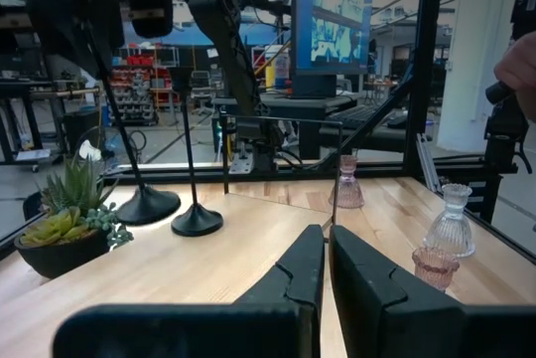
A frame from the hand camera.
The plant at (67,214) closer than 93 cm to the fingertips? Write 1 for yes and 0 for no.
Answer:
1
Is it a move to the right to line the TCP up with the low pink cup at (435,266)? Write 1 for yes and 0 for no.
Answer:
1
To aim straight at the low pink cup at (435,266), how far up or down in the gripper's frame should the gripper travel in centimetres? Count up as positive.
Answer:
-12.4
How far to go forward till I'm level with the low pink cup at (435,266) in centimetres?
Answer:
16.3
